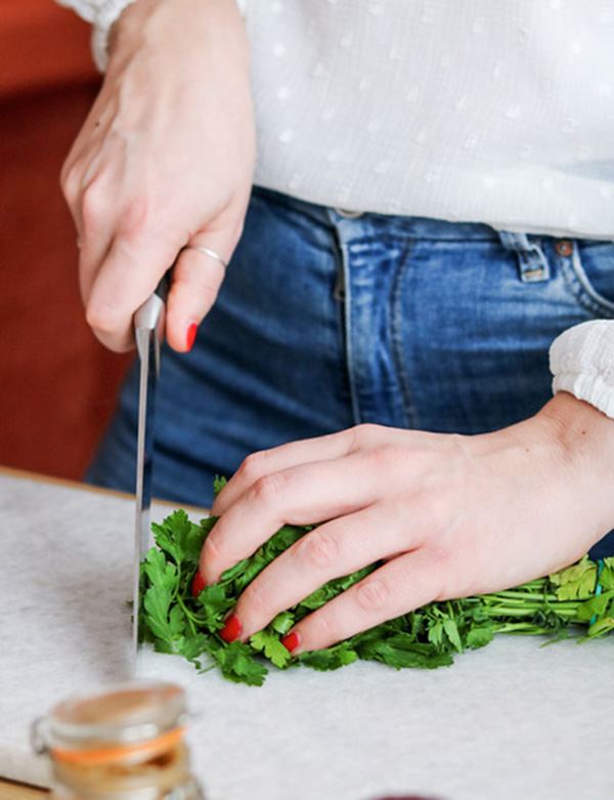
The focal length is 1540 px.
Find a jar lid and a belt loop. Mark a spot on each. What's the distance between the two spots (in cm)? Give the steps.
Jar lid: at (113, 716), depth ≈ 57.9 cm
Belt loop: at (527, 256), depth ≈ 92.7 cm
Difference in the image plane ≈ 29.0 cm
Depth difference = 92.7 - 57.9 = 34.8 cm
Distance = √(difference in the image plane² + depth difference²) = √(29.0² + 34.8²) = 45.3 cm
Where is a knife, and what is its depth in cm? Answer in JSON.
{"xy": [144, 426], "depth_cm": 78.7}
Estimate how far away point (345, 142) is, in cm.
94.2
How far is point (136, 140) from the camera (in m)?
0.885
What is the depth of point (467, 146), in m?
0.906
